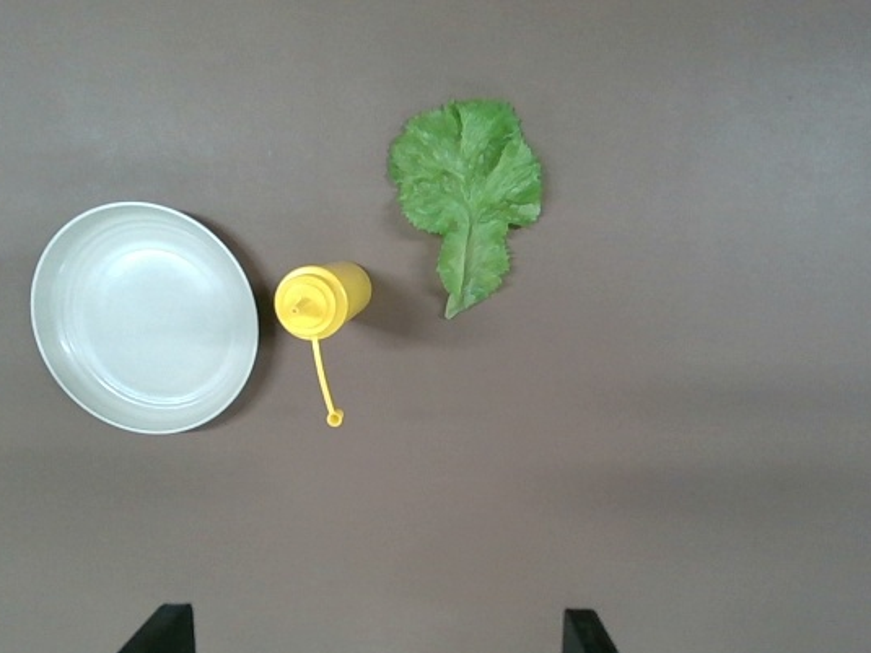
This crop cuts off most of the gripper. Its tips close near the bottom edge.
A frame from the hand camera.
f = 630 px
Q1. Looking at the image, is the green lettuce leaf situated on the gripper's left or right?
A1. right

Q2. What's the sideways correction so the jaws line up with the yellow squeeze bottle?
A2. 5.4 cm to the left

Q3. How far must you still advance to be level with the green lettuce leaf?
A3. 35.8 cm

